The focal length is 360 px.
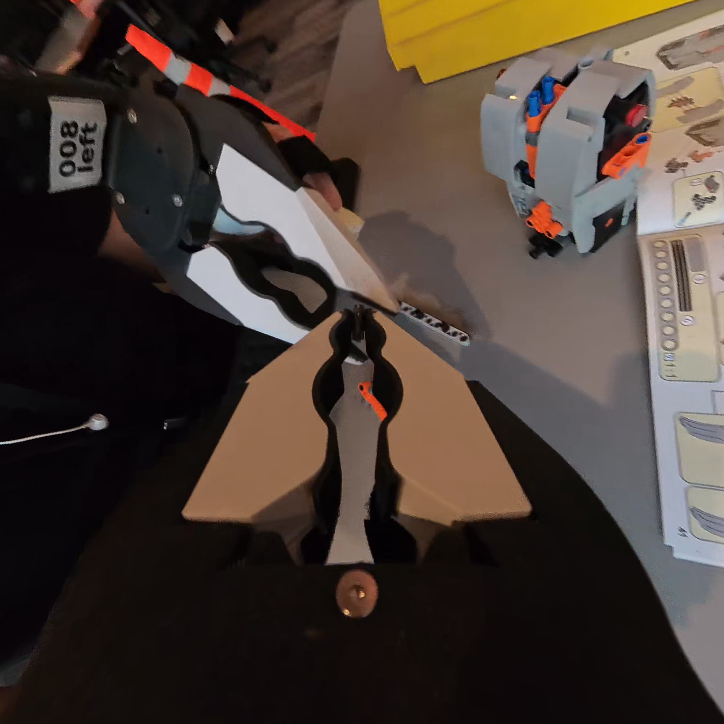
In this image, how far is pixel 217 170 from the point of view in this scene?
15.3 cm

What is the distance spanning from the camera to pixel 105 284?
1.081 ft

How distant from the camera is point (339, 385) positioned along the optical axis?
0.110 m

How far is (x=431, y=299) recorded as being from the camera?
0.289 meters

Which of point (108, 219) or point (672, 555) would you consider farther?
point (108, 219)

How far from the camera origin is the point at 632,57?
26.5 centimetres

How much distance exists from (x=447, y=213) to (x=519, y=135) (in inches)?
5.06

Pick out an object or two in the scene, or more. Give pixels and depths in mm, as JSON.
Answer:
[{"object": "tabletop", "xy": [535, 380], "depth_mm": 233}, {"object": "bin", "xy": [535, 0], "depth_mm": 276}, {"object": "instruction booklet", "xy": [718, 335], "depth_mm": 191}, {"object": "half-built model", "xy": [567, 160], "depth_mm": 160}, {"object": "grey holed beam", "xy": [437, 328], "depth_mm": 271}]

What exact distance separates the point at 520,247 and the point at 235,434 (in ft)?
0.847

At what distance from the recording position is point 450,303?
11.01 inches

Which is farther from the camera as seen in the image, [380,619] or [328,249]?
[328,249]

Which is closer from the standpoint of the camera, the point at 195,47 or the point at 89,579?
the point at 89,579

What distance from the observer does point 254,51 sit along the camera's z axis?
7.465 ft

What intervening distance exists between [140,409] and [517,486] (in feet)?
1.080

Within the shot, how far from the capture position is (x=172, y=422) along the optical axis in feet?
1.077

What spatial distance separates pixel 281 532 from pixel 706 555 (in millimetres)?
216

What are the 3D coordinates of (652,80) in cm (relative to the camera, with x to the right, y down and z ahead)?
(12.8, -12.4, 15.1)

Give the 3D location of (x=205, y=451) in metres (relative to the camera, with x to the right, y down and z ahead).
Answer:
(-0.034, 0.019, 0.078)
